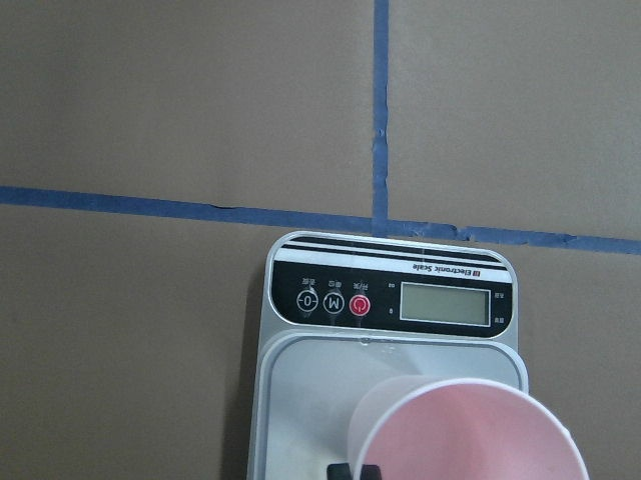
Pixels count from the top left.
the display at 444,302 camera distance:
27 cm
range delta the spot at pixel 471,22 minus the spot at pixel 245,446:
7 cm
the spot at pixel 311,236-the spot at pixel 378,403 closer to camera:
the spot at pixel 378,403
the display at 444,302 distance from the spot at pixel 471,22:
20 cm
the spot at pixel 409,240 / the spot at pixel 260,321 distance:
11 cm
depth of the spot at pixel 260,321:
25 cm
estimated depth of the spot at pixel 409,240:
29 cm
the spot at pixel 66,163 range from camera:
26 cm
